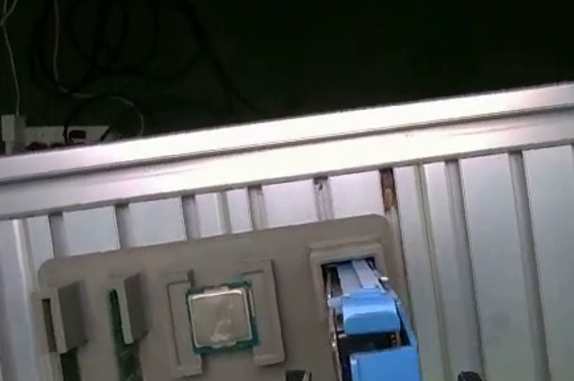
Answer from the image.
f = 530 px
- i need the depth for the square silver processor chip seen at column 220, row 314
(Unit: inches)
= 11.5
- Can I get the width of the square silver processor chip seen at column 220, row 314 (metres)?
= 0.034
